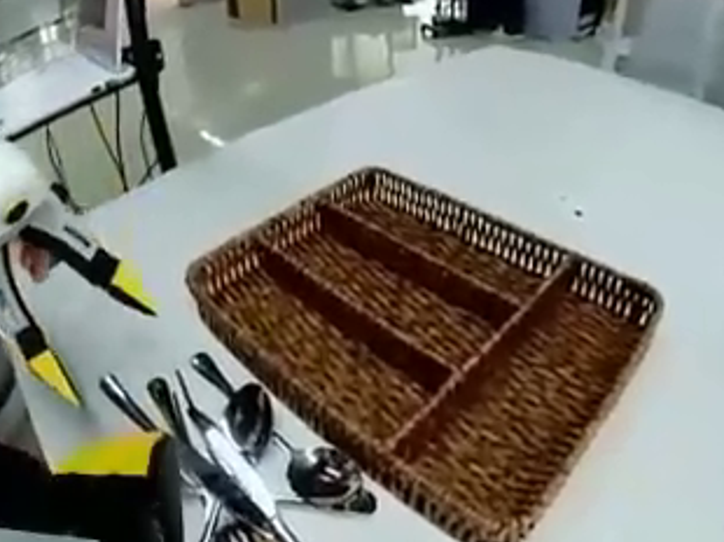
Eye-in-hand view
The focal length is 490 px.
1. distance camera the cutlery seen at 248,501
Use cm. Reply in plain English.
Its depth is about 31.5 cm.
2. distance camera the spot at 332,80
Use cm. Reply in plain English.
Its depth is about 333.2 cm.
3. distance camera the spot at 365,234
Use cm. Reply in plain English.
Its depth is about 48.9 cm.
